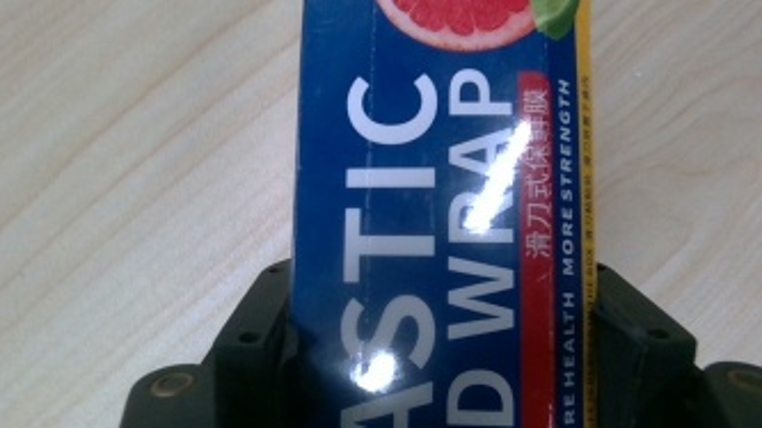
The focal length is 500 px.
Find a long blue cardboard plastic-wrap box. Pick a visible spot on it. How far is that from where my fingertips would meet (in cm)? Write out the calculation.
Where the fingertips would meet: at (426, 294), depth ≈ 11.4 cm
Long blue cardboard plastic-wrap box: at (438, 216), depth ≈ 7.8 cm
Forward = object depth - fingertip depth = 7.8 - 11.4 = -3.6 cm
Right of the fingertips ≈ -0.1 cm
Down from the fingertips ≈ -1.4 cm
Total distance = sqrt(forward^2 + right^2 + down^2) = sqrt((-3.6)^2 + (-0.1)^2 + (-1.4)^2) = 3.9 cm
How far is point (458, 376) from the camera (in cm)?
7.5
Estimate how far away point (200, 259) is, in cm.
14.1
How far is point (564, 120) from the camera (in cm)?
7.8
